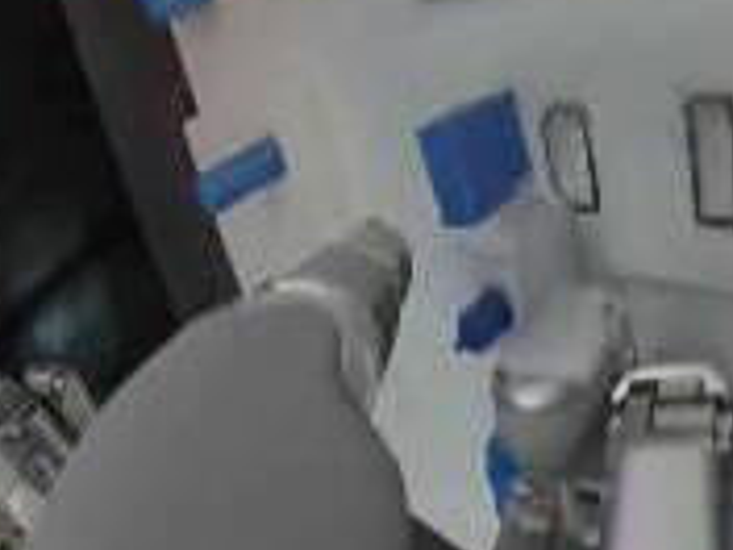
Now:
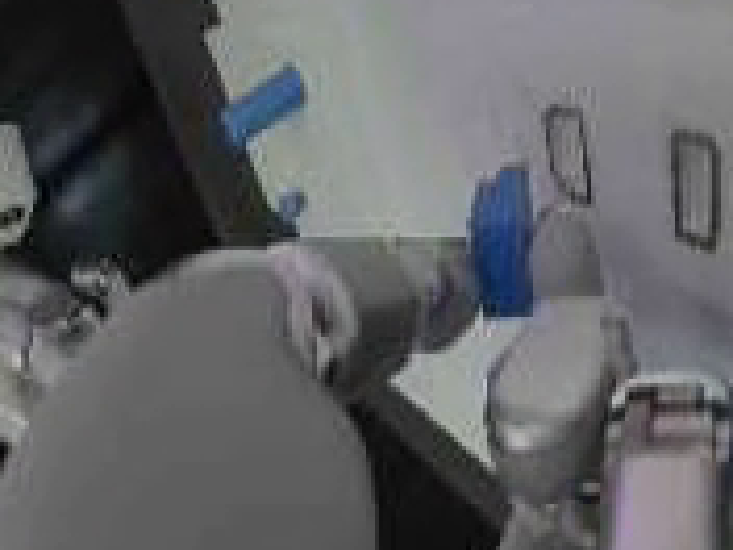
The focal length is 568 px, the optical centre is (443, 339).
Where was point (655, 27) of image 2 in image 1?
out of view
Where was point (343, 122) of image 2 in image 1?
[323, 195]
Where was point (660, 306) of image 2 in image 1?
[679, 321]
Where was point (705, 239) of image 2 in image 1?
[728, 217]
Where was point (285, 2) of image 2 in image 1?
[263, 73]
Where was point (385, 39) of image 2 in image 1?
[367, 87]
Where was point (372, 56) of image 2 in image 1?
[354, 109]
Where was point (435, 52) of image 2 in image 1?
[420, 86]
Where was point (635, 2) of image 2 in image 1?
out of view
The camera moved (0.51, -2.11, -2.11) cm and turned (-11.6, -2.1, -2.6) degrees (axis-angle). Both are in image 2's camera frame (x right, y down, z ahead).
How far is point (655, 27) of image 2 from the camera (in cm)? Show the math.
Same point in image 1: out of view, so can't triangulate
Depth ≈ 11.2 cm
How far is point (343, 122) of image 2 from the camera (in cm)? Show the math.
Same point in image 1: (323, 195)
Lens distortion: too large to triangulate
Depth ≈ 24.0 cm
